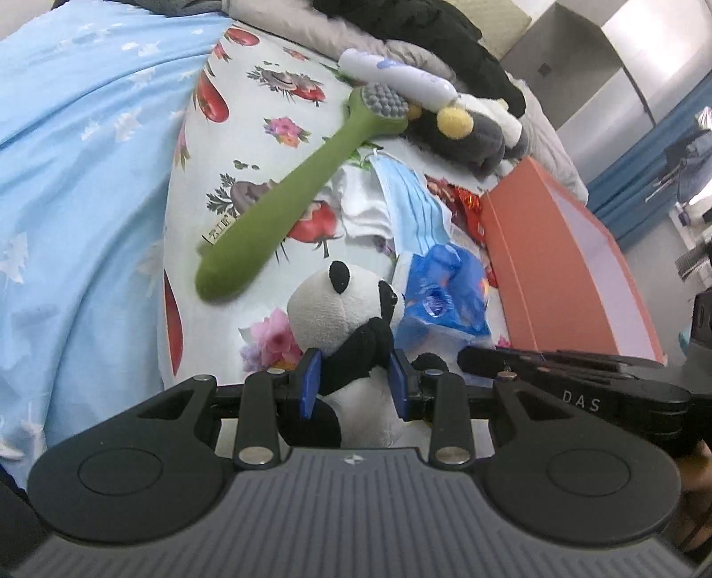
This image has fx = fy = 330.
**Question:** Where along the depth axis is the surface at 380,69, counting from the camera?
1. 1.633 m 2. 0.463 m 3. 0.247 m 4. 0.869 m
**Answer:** 2.

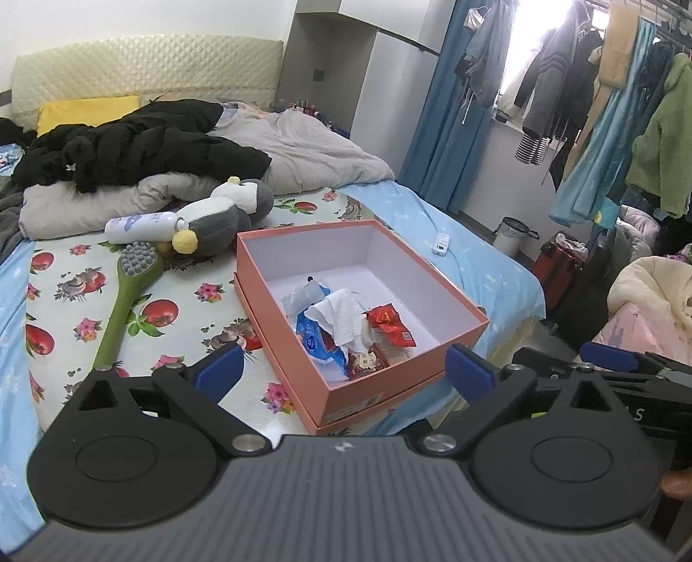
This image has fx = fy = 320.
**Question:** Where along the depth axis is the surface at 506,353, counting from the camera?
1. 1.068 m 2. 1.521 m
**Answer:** 1.

